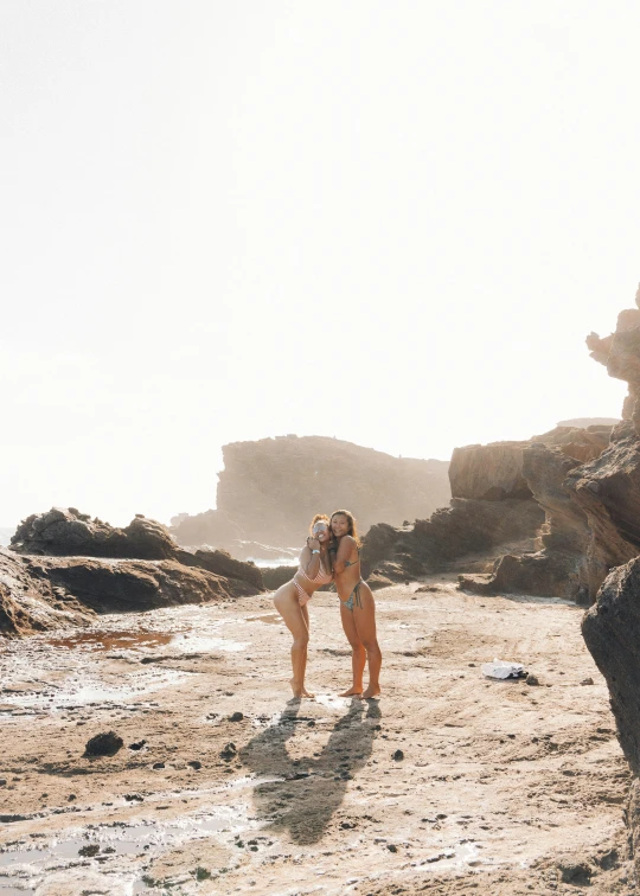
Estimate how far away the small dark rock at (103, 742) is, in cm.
502.0
